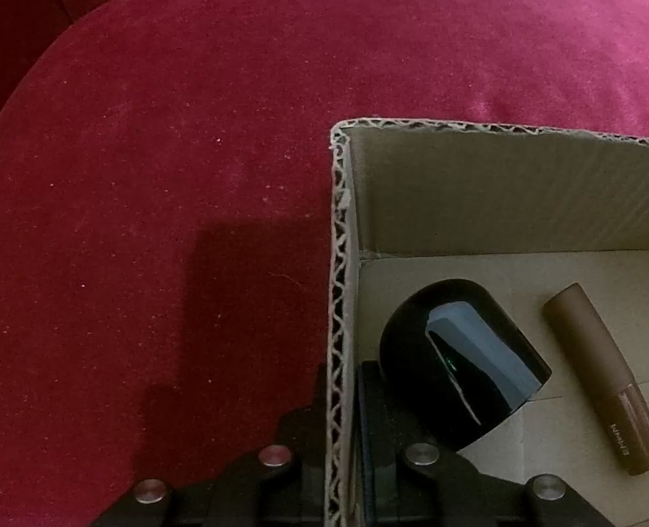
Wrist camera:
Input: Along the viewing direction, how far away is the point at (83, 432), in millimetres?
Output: 130
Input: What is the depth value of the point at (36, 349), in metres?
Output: 0.147
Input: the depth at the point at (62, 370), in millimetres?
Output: 141
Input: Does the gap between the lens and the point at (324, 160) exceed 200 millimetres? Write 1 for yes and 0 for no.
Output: 0
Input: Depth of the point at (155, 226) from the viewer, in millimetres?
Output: 163
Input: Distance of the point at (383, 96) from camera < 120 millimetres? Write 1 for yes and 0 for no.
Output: 0
